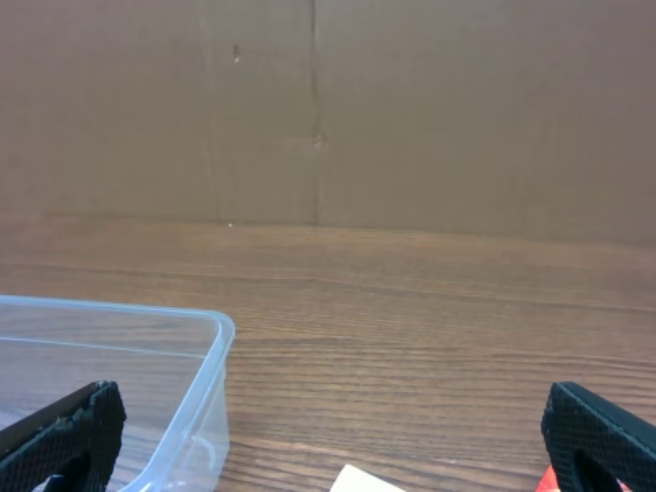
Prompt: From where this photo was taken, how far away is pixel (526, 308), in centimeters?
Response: Roughly 45 cm.

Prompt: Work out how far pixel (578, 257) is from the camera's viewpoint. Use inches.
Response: 22 in, roughly.

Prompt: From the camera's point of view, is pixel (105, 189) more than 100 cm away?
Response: no

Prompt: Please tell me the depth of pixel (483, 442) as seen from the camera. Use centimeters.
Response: Depth: 31 cm.

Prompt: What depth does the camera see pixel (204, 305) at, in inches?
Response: Around 18 in.

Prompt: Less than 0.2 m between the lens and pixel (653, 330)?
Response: no

